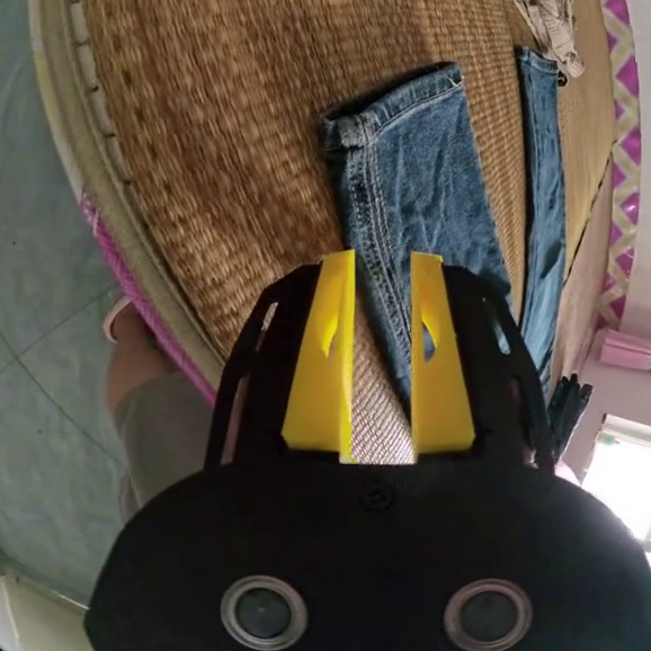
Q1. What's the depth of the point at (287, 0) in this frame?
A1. 11.3 cm

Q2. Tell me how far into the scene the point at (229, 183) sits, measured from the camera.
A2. 13.9 cm

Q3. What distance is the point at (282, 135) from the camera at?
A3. 14.5 cm

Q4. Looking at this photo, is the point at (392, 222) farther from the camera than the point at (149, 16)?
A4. yes

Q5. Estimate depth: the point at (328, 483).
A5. 5.8 cm

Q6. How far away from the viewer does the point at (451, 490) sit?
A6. 5.3 cm

